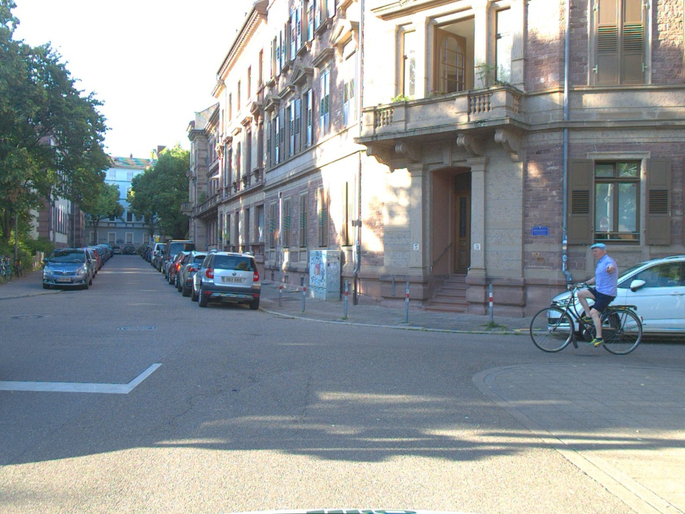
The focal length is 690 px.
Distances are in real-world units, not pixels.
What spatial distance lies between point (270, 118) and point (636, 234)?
20.7 metres

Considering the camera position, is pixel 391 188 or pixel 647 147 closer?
pixel 647 147

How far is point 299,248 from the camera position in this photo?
1133 inches

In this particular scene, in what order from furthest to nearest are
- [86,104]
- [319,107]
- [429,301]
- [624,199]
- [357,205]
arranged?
[86,104], [319,107], [357,205], [429,301], [624,199]

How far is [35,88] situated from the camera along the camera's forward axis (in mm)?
33315

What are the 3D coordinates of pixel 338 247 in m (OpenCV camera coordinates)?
(-0.14, -0.30, 23.04)

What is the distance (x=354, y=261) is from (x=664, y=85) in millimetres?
9960

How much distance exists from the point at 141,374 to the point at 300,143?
856 inches

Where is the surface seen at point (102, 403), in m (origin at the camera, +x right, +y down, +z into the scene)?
(-2.19, 1.27, 6.25)

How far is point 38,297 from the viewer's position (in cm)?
1864

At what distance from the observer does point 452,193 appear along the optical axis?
20779 mm

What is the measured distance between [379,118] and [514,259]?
5399 millimetres

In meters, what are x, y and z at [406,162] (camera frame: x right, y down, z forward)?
(1.86, -2.64, 20.24)

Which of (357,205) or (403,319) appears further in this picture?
(357,205)

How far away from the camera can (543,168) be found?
58.0ft

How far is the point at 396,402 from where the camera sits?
21.9ft

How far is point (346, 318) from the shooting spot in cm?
1499

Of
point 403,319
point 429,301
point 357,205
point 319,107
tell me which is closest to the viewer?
point 403,319

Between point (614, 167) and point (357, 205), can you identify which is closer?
point (614, 167)

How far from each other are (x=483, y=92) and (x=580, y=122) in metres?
2.47

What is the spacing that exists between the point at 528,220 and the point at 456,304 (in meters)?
2.92

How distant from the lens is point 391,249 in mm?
20636

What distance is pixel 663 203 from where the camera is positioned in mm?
16987
